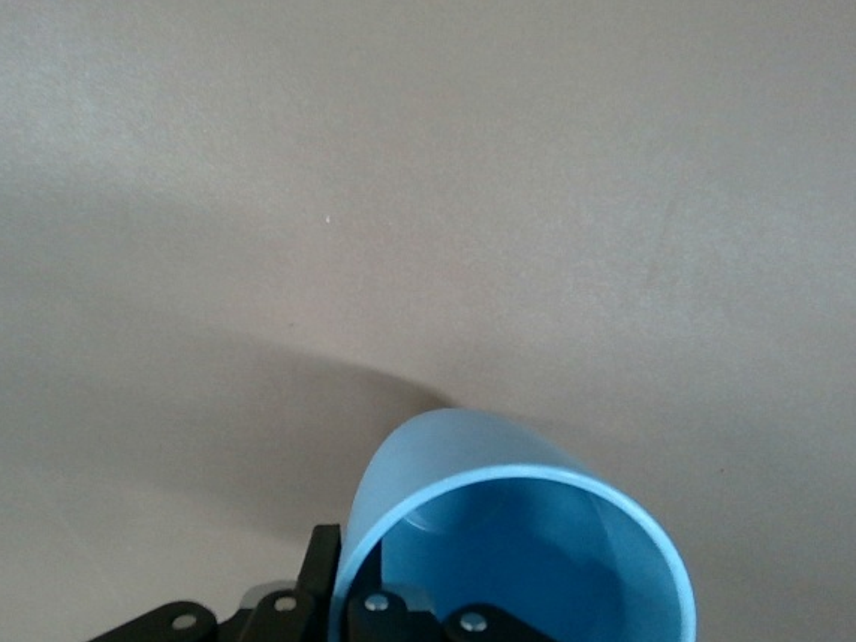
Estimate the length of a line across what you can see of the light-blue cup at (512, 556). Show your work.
Physical span ≈ 7.4 cm
Edges: (342, 555), (682, 558)
Apparent span = √((682 - 342)² + (558 - 555)²) = 340 px
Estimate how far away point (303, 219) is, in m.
0.214
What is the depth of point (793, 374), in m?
0.227
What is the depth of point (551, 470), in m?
0.126
